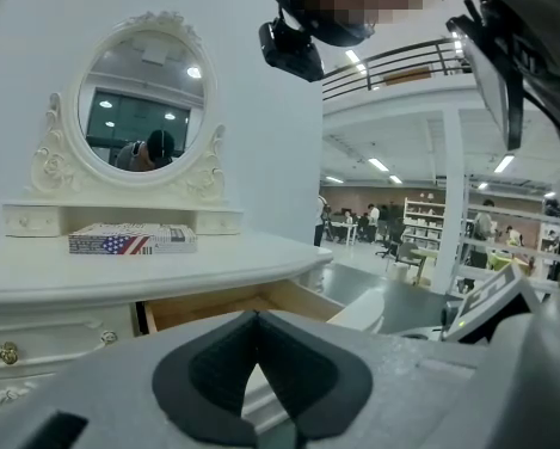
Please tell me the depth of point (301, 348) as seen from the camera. 6.4 centimetres.
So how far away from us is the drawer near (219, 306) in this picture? 38.2 centimetres.
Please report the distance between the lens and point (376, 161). 448.4 centimetres.
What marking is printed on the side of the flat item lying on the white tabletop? A stars-and-stripes flag design
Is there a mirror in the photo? Yes, there is an oval mirror on the left side.
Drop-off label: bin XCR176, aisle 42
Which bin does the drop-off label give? The label gives bin XCR176.
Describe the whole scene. A white vanity with an ornate mirror stands against a pale wall, with one of its drawers pulled open and dark gripper fingers in the foreground. To the right is a large, brightly lit workspace with shelves, chairs and several people in the background.
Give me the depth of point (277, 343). 7.6 centimetres.
